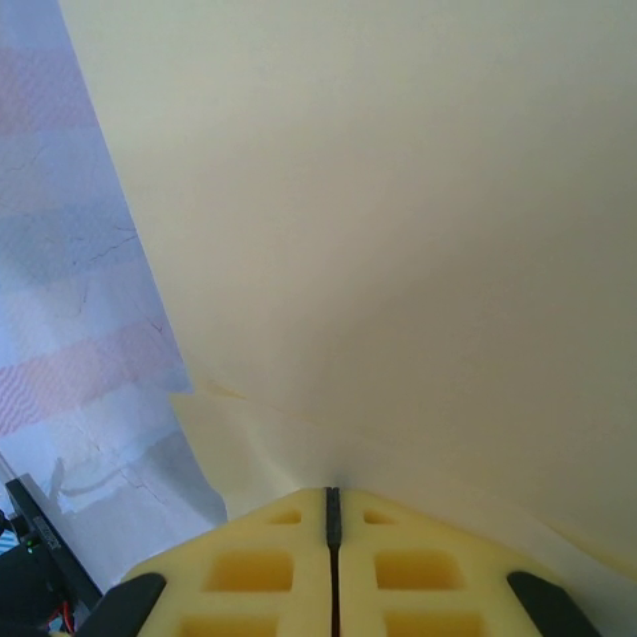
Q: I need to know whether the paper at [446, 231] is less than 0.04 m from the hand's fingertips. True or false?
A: false
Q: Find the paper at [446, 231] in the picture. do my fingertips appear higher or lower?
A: lower
